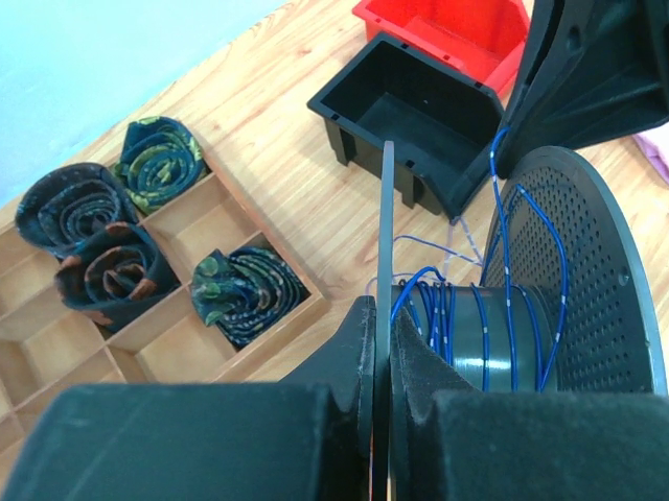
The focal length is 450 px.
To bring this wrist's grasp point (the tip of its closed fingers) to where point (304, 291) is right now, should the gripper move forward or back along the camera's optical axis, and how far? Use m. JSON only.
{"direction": "forward", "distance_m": 0.264}

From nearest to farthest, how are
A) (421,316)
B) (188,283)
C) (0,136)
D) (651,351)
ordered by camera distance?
(651,351)
(421,316)
(188,283)
(0,136)

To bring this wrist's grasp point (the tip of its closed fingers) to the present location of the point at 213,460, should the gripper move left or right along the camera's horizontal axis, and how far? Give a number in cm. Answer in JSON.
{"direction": "left", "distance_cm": 2.5}

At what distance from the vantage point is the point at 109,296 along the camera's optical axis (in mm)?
431

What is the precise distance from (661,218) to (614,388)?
1.368ft

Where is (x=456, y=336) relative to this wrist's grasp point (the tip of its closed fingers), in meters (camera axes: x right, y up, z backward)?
(0.027, -0.011, -0.008)

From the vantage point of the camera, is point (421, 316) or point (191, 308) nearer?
point (421, 316)

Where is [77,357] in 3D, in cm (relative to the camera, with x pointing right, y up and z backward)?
(-24.4, -10.3, -45.8)

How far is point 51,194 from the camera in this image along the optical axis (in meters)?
0.46

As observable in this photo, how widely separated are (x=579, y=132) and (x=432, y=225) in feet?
0.88

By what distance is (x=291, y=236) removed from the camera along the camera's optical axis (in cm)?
48.0

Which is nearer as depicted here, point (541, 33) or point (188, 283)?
point (541, 33)

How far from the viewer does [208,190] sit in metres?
0.48

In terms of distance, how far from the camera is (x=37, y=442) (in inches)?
1.35

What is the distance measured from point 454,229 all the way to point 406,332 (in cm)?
36.4

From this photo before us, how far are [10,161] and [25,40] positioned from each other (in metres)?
0.13

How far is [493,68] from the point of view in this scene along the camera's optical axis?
525 mm

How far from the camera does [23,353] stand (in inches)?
18.28

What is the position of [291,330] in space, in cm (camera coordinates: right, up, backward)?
(-3.8, -7.2, -41.5)

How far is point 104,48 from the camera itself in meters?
0.51

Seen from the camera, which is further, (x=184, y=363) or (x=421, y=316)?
(x=184, y=363)

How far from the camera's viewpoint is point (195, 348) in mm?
443

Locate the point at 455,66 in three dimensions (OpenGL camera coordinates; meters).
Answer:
(0.121, 0.185, -0.441)

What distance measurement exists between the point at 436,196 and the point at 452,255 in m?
0.07

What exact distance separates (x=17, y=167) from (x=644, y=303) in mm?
615

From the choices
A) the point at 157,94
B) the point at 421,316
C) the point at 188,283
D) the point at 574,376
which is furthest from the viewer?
the point at 157,94

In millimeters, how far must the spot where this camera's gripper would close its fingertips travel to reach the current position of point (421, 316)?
21
